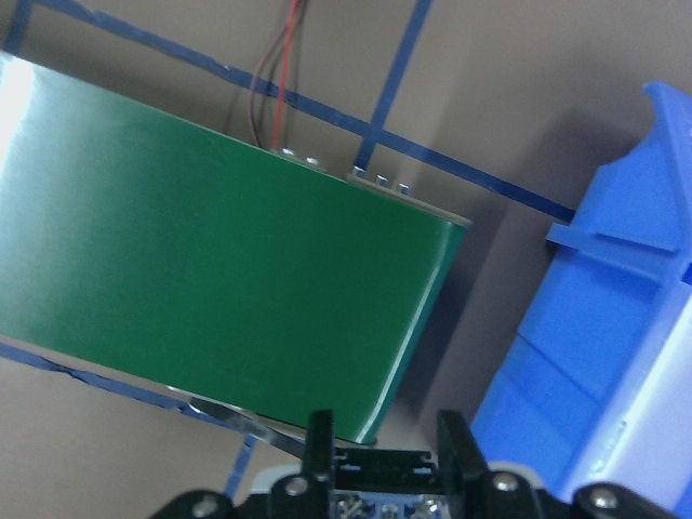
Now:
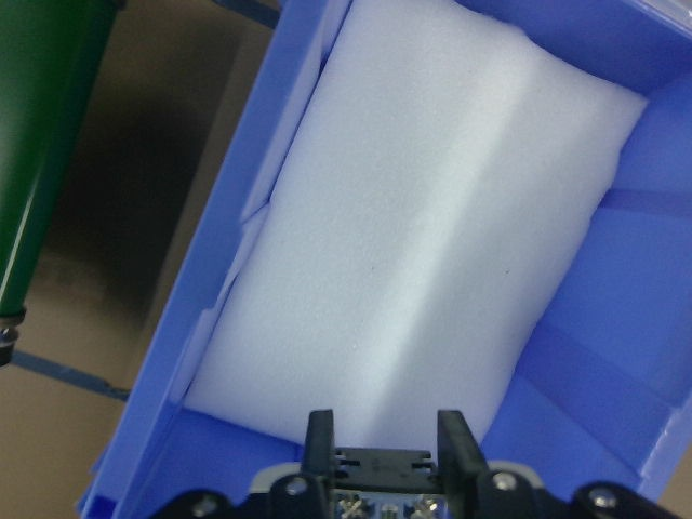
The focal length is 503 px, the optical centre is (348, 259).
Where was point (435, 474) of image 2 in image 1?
on the gripper
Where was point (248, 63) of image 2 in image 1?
[510, 231]
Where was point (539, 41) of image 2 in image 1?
out of view
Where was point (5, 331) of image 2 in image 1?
hidden
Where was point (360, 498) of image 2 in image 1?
moved
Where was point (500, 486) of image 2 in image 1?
on the gripper
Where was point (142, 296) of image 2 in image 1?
[419, 405]
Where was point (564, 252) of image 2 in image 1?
out of view
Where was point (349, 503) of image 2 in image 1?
moved
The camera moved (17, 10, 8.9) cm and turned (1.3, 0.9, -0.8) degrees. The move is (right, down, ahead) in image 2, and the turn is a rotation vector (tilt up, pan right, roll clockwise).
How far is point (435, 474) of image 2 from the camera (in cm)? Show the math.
In image 1: it moves with the camera, so can't triangulate
Estimated depth ≈ 14.1 cm
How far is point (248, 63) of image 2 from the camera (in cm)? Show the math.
In image 1: (510, 231)
Lens distortion: small
Corrected for the turn = (510, 231) rotated by (-1.3, -0.9, 0.8) degrees = (501, 245)
Shift in x = 501 − 248 = 253 px
Pixels from centre = 501 − 348 = 153 px
Depth = (focal length × move right − pixels from centre × move ahead) ÷ shift = (503 × 17 − 153 × 8.9) ÷ 253 = (8551 − 1361.7) ÷ 253 = 7189.3 ÷ 253 = 28.4 cm
